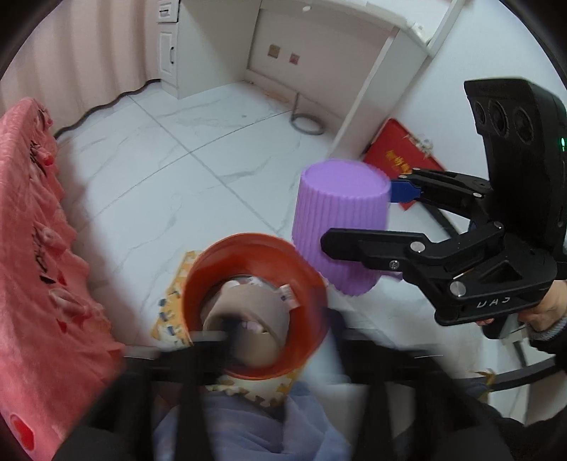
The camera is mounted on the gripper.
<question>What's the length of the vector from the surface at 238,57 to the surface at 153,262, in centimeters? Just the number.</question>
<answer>137.3</answer>
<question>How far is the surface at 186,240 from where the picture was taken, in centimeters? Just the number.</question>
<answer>67.9</answer>
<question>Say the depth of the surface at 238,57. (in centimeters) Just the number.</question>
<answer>104.1</answer>
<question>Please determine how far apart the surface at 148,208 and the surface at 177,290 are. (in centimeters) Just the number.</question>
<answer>34.2</answer>
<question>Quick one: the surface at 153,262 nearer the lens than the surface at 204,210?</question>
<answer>yes</answer>
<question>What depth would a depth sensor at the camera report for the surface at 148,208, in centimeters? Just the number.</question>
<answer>69.0</answer>
